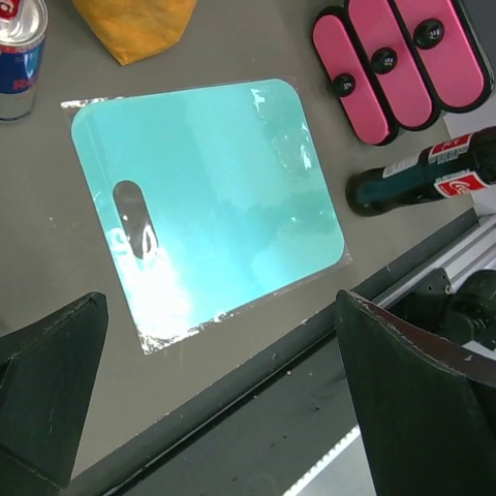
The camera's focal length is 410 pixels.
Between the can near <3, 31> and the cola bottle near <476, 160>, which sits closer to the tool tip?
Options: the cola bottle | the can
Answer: the can
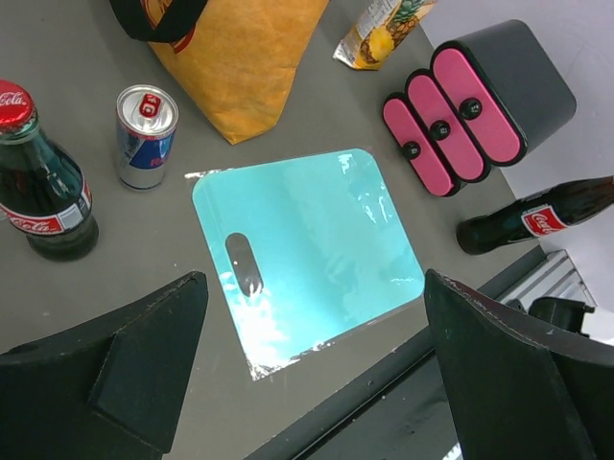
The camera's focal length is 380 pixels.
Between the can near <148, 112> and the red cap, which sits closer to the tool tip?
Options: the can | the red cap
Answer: the red cap
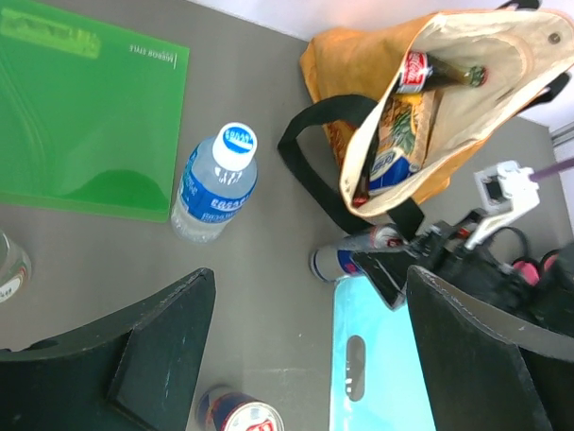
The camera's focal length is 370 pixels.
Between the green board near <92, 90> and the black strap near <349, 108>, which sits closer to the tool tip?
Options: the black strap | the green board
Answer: the black strap
